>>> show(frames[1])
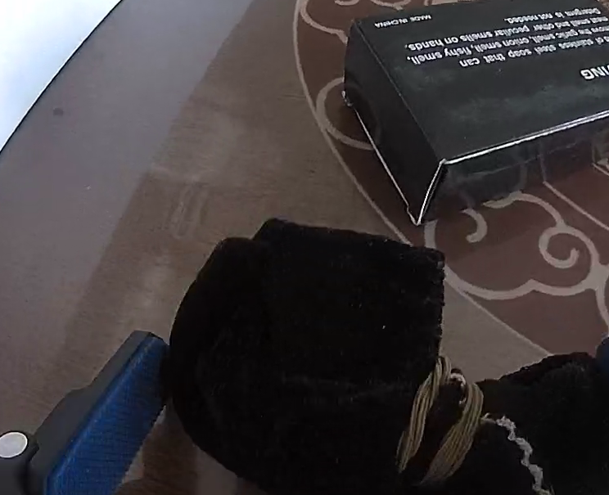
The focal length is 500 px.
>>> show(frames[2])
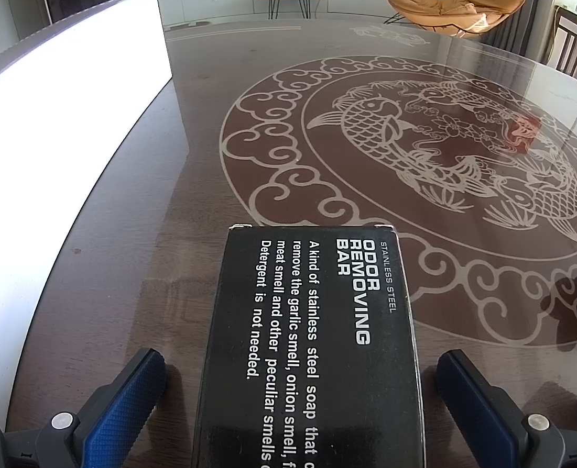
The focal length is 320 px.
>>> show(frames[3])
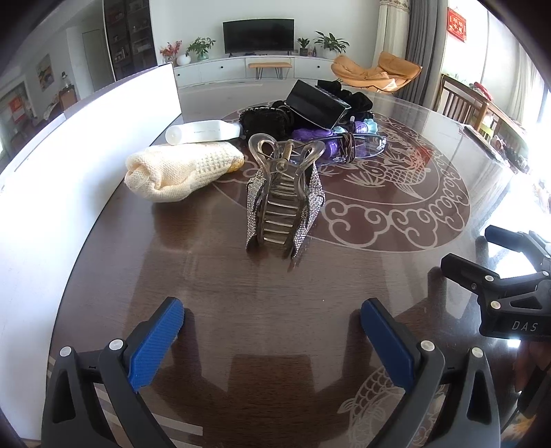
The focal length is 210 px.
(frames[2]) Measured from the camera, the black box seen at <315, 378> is 0.079 meters away.
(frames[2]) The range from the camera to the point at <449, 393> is 0.092 meters.
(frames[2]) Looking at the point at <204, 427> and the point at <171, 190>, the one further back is the point at <171, 190>.
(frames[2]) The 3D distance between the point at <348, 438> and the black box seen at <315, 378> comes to 0.019 meters.
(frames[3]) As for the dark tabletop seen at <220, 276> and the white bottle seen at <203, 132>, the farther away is the white bottle.
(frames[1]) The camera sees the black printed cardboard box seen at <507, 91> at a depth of 0.129 meters.
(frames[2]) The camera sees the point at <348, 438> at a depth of 0.068 meters.
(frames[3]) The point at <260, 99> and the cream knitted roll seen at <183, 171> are 0.274 meters apart.
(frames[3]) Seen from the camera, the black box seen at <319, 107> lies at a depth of 0.174 meters.
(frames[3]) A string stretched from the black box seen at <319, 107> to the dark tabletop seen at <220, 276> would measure 0.176 meters.
